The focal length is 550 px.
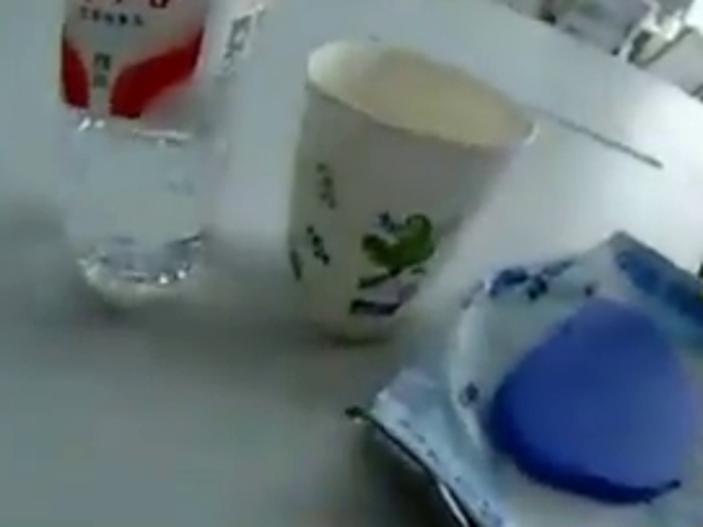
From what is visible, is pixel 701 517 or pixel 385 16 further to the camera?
pixel 385 16

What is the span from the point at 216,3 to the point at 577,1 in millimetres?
3247

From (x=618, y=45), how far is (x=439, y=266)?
10.884 ft

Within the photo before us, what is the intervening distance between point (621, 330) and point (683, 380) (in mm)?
35

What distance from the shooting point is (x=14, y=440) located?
0.124 meters

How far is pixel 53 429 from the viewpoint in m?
0.130

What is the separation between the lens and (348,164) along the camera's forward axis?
0.464ft

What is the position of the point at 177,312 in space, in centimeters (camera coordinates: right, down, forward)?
(-5.8, 1.5, 17.3)

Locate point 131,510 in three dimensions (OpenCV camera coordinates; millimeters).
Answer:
(-58, 58, 120)

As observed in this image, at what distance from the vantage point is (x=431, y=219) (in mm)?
151

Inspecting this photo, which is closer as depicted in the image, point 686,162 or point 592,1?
point 686,162

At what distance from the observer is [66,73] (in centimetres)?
12.6

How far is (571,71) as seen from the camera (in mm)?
638

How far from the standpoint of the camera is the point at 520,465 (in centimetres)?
15.1

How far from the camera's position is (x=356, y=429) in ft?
0.511

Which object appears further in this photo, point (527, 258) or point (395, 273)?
point (527, 258)

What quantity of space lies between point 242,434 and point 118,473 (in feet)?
0.123

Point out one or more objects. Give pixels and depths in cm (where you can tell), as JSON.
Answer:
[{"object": "paper cup", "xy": [387, 188], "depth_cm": 14.2}, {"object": "clear bag", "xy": [595, 416]}, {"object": "water bottle", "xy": [159, 24]}]
